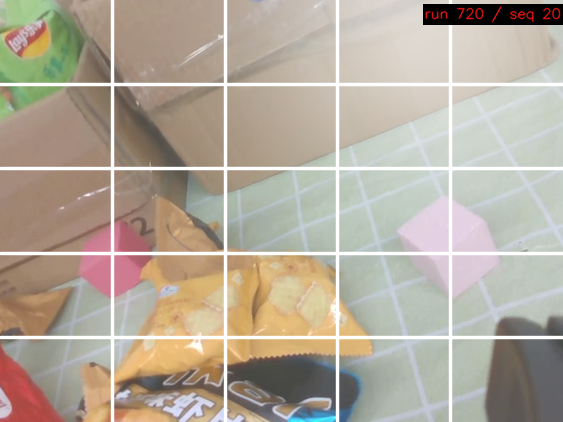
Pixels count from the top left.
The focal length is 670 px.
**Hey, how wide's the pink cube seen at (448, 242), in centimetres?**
4.8

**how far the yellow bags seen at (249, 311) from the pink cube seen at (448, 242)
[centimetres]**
11.5

